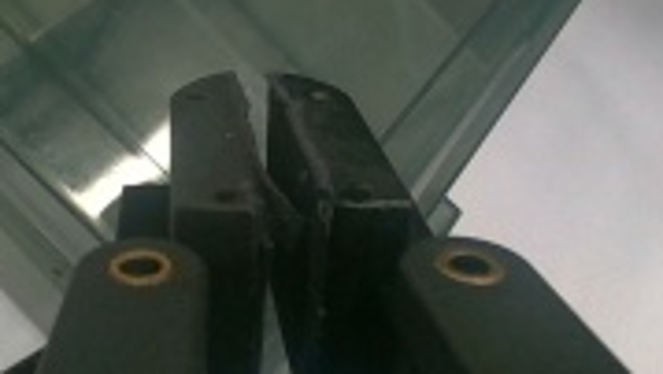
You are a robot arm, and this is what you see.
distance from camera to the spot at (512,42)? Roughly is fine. Approximately 190 millimeters.
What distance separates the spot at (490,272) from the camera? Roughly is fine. Approximately 79 millimeters.
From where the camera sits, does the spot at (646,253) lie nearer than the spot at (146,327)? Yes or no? No.
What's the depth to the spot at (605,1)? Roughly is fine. Approximately 296 millimeters.
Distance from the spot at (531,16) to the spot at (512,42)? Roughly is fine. Approximately 11 millimeters.
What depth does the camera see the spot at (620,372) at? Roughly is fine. Approximately 67 millimeters.
